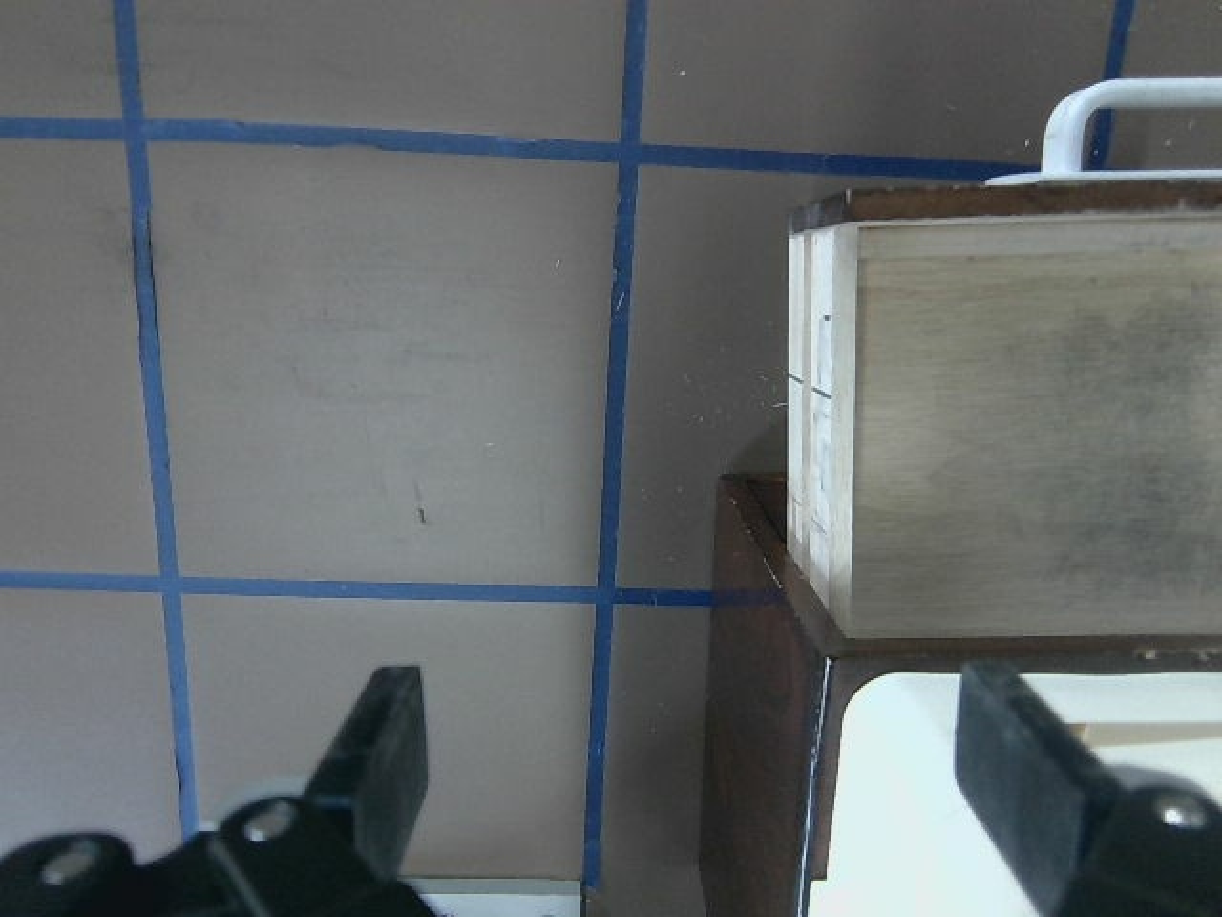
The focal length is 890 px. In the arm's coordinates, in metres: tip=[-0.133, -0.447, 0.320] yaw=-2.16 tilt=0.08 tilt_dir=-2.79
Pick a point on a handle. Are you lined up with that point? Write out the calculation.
Handle: pixel (1165, 90)
Where the gripper would land: (620, 377)
Offset right in the picture ≈ 0.177 m
Offset up in the picture ≈ 0.118 m
Picture right, in the arm's axes = (cos(yaw), sin(yaw)) = (cos(-2.16), sin(-2.16)) = (-0.556, -0.831)
Picture up, in the arm's axes = (-sin(yaw), cos(yaw)) = (0.831, -0.556)
Move = offset right × picture right + offset up × picture up = 0.177 × (-0.556, -0.831) + 0.118 × (0.831, -0.556) = (0.000, -0.213) m
Target = tip + move = (-0.133, -0.447) + (0.000, -0.213) = (-0.133, -0.660) m
Distance to move = √(0.000² + (-0.213)²) = 0.213 m
Lined up (within 0.02 m)? 0.213 ≥ 0.02, so no
